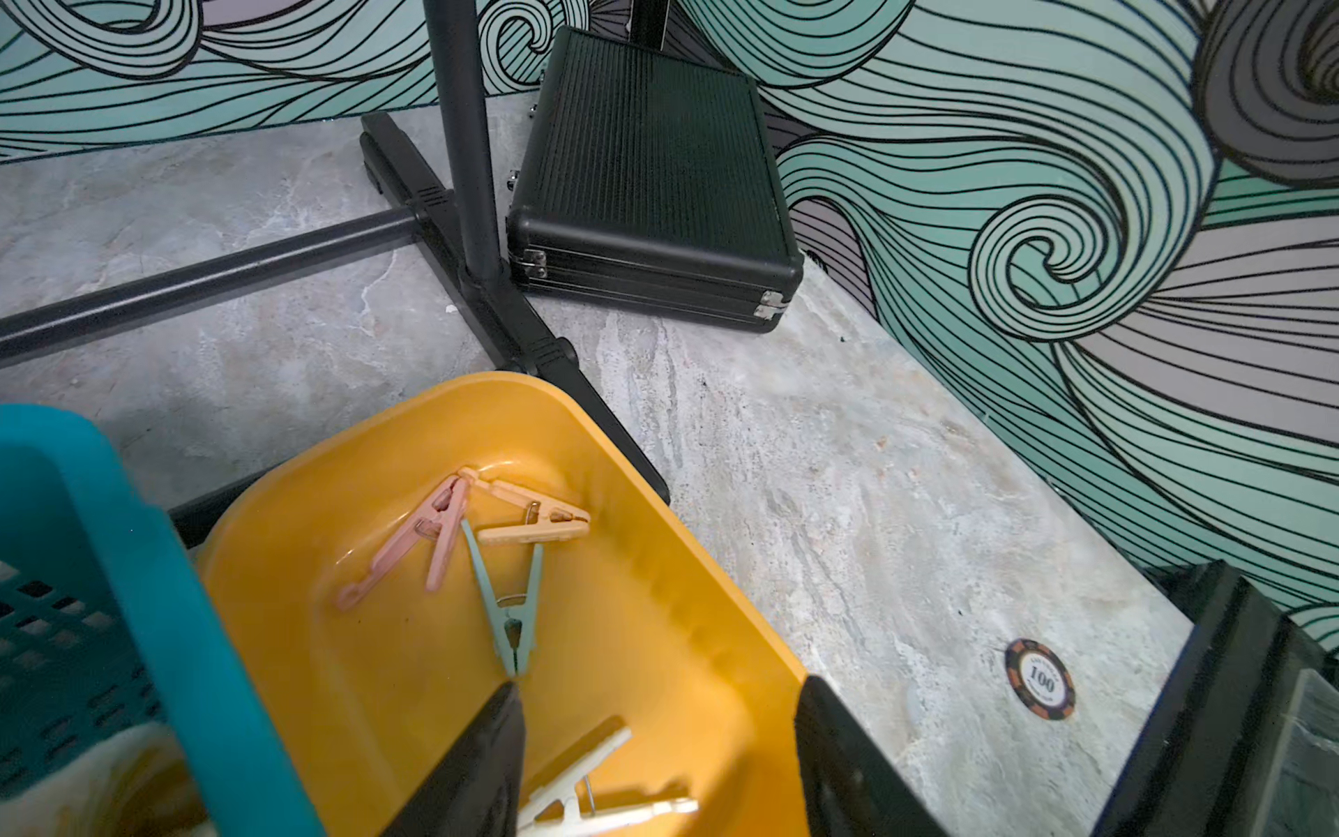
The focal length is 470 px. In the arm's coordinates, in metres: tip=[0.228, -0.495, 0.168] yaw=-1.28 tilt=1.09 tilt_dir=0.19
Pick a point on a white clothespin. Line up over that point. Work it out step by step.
White clothespin: at (560, 792)
Going straight down, the gripper lands at: (601, 739)
Error right in the image ≈ -0.017 m
Error up in the image ≈ -0.019 m
Image right, in the arm's axes = (cos(yaw), sin(yaw)) = (cos(-1.28), sin(-1.28)) = (0.287, -0.958)
Image up, in the arm's axes = (-sin(yaw), cos(yaw)) = (0.958, 0.287)
Move = error right × image right + error up × image up = -0.017 × (0.287, -0.958) + (-0.019) × (0.958, 0.287) = (-0.023, 0.011) m
New position = tip + move = (0.228, -0.495) + (-0.023, 0.011) = (0.205, -0.484) m
Length of the move = √((-0.023)² + 0.011²) = 0.025 m
Lined up before the move (within 0.02 m)? 0.025 ≥ 0.02, so no
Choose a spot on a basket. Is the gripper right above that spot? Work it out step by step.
Basket: at (118, 652)
Going straight down, the gripper lands at: (601, 739)
Error right in the image ≈ -0.206 m
Error up in the image ≈ 0.027 m
Image right, in the arm's axes = (cos(yaw), sin(yaw)) = (cos(-1.28), sin(-1.28)) = (0.287, -0.958)
Image up, in the arm's axes = (-sin(yaw), cos(yaw)) = (0.958, 0.287)
Move = error right × image right + error up × image up = -0.206 × (0.287, -0.958) + 0.027 × (0.958, 0.287) = (-0.033, 0.205) m
New position = tip + move = (0.228, -0.495) + (-0.033, 0.205) = (0.195, -0.290) m
Length of the move = √((-0.033)² + 0.205²) = 0.208 m
Lined up (within 0.02 m)? 0.208 ≥ 0.02, so no
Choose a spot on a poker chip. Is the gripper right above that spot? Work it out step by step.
Poker chip: at (1039, 675)
Going straight down, the gripper lands at: (601, 739)
Error right in the image ≈ 0.256 m
Error up in the image ≈ 0.031 m
Image right, in the arm's axes = (cos(yaw), sin(yaw)) = (cos(-1.28), sin(-1.28)) = (0.287, -0.958)
Image up, in the arm's axes = (-sin(yaw), cos(yaw)) = (0.958, 0.287)
Move = error right × image right + error up × image up = 0.256 × (0.287, -0.958) + 0.031 × (0.958, 0.287) = (0.103, -0.236) m
New position = tip + move = (0.228, -0.495) + (0.103, -0.236) = (0.331, -0.731) m
Length of the move = √(0.103² + (-0.236)²) = 0.257 m
Lined up (within 0.02 m)? 0.257 ≥ 0.02, so no
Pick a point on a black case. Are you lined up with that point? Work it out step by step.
Black case: at (648, 219)
Going straight down, the gripper lands at: (601, 739)
Error right in the image ≈ 0.008 m
Error up in the image ≈ 0.285 m
Image right, in the arm's axes = (cos(yaw), sin(yaw)) = (cos(-1.28), sin(-1.28)) = (0.287, -0.958)
Image up, in the arm's axes = (-sin(yaw), cos(yaw)) = (0.958, 0.287)
Move = error right × image right + error up × image up = 0.008 × (0.287, -0.958) + 0.285 × (0.958, 0.287) = (0.275, 0.074) m
New position = tip + move = (0.228, -0.495) + (0.275, 0.074) = (0.503, -0.421) m
Length of the move = √(0.275² + 0.074²) = 0.285 m
Lined up (within 0.02 m)? 0.285 ≥ 0.02, so no
